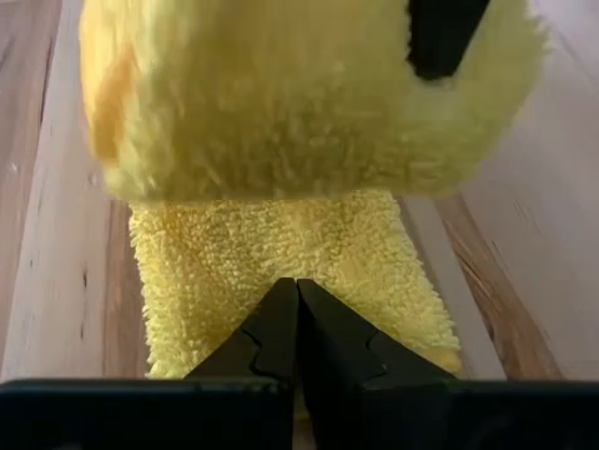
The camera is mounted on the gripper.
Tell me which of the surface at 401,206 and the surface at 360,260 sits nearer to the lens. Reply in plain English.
I'd say the surface at 360,260.
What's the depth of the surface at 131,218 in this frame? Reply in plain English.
It's 4.9 in away.
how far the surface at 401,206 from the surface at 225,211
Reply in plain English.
2.3 in
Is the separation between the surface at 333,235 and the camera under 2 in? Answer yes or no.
no
